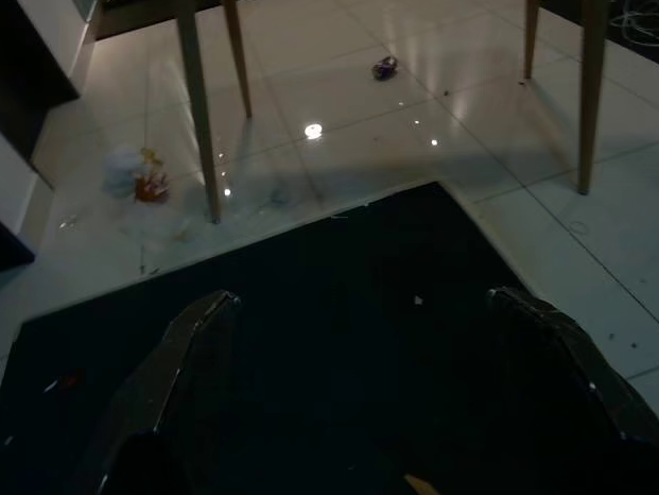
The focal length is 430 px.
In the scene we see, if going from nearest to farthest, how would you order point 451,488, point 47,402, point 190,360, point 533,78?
point 190,360 → point 451,488 → point 47,402 → point 533,78

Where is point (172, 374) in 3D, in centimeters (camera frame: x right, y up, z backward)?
(-2.6, -2.1, -7.3)

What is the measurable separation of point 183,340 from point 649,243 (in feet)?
3.799

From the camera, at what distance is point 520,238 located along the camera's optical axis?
1021mm

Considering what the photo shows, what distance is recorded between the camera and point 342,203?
3.924 feet

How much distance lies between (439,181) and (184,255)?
28.43 inches

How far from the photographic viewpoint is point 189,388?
7.5 cm

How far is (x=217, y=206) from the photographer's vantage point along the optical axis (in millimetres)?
1204

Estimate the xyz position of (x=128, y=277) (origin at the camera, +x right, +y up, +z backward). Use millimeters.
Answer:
(-528, -79, -1148)

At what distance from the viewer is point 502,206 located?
1.095m

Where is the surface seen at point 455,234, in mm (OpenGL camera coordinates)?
(312, 33, -1064)

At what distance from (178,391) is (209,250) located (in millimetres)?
1133

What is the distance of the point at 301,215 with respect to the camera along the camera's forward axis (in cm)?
119.3

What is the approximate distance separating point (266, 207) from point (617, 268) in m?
0.875

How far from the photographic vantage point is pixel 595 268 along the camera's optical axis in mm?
944

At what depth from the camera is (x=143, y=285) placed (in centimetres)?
112.6

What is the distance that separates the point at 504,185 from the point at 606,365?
115.9 cm

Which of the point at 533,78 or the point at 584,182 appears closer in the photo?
the point at 584,182

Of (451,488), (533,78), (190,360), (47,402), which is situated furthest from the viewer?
(533,78)

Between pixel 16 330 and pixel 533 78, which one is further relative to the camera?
pixel 533 78

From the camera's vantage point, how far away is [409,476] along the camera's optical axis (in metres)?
0.763

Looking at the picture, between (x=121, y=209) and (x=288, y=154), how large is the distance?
53.8 cm
